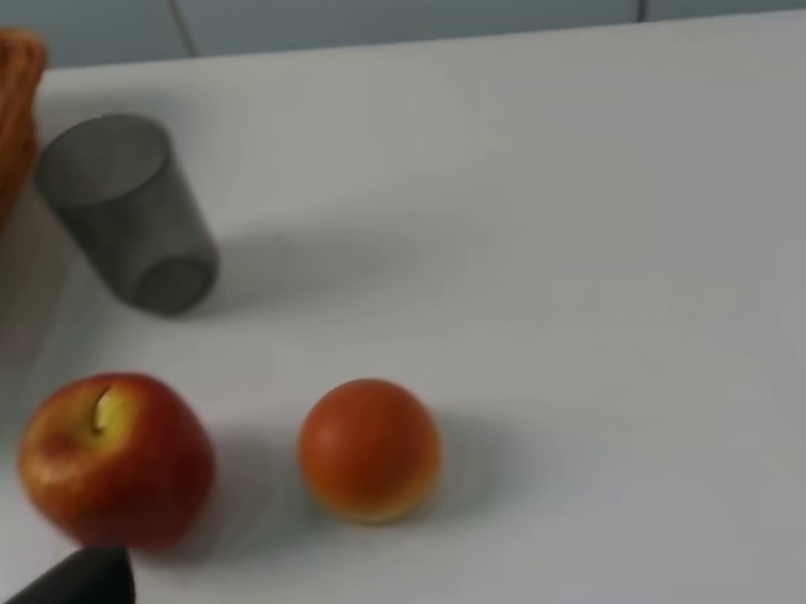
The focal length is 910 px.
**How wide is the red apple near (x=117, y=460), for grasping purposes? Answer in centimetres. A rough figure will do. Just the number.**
8

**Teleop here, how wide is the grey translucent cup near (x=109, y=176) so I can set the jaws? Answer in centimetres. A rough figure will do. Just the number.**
6

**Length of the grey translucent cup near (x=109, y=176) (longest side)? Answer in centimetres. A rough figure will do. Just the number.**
11

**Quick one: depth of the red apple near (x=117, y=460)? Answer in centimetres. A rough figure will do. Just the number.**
38

